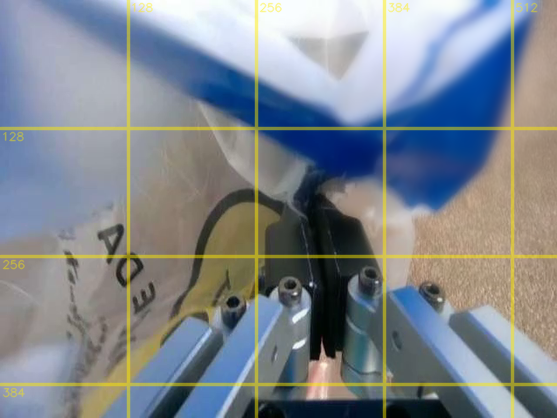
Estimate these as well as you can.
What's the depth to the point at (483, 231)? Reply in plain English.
The point at (483, 231) is at a depth of 12.7 inches.
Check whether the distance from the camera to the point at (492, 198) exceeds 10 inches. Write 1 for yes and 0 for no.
1
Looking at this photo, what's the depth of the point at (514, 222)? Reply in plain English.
The depth at the point at (514, 222) is 12.5 inches.
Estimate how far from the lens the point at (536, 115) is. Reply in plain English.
The camera's distance to the point at (536, 115) comes out to 13.3 inches.
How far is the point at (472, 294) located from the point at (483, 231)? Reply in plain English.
The real-world distance between the point at (472, 294) and the point at (483, 231) is approximately 2.3 inches.
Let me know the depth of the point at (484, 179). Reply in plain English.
The point at (484, 179) lies at roughly 13.3 inches from the camera.
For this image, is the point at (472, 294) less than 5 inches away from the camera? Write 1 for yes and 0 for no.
0
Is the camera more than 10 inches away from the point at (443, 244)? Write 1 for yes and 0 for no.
1
